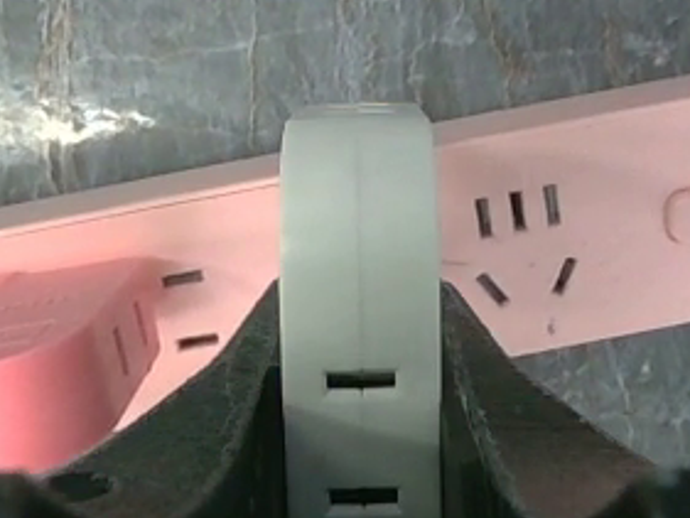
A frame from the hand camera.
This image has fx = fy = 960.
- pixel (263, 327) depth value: 12.6 cm
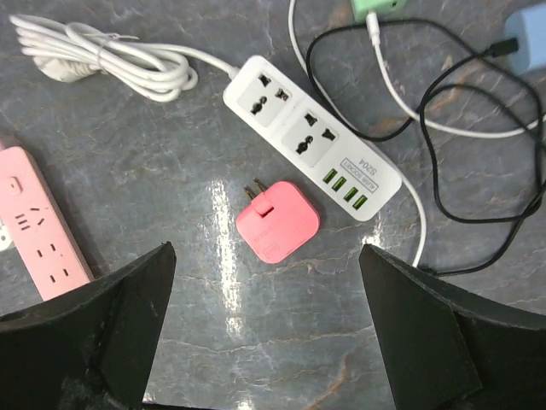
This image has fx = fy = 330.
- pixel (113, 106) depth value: 33.0 cm
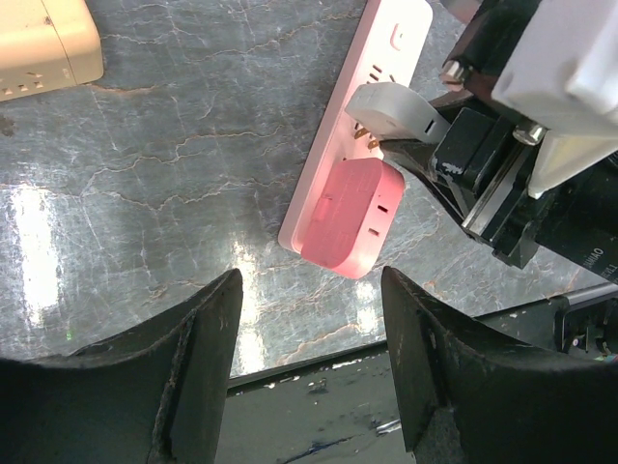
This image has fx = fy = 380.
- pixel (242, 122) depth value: 24.1 cm
